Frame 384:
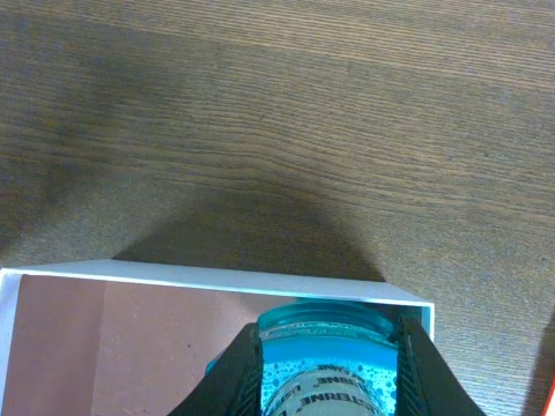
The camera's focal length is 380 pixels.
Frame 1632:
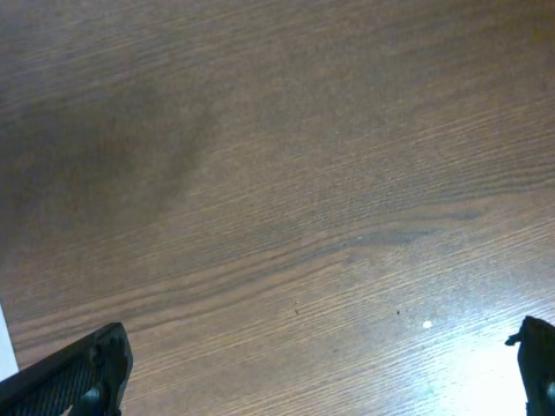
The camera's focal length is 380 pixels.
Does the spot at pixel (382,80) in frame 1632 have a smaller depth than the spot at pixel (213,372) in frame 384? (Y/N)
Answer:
N
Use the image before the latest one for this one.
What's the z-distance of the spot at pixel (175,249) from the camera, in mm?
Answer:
264 millimeters
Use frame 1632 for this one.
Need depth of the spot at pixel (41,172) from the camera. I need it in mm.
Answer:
274 millimeters
